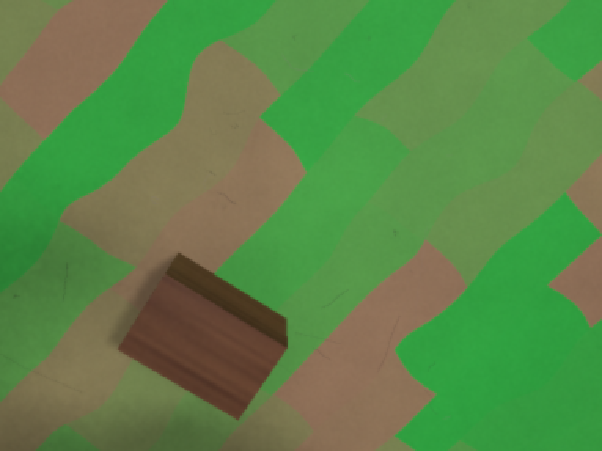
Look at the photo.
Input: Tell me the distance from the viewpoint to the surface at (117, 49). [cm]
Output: 22.9
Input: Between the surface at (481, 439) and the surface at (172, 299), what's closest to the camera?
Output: surface at (172, 299)
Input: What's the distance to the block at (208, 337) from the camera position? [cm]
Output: 21.7
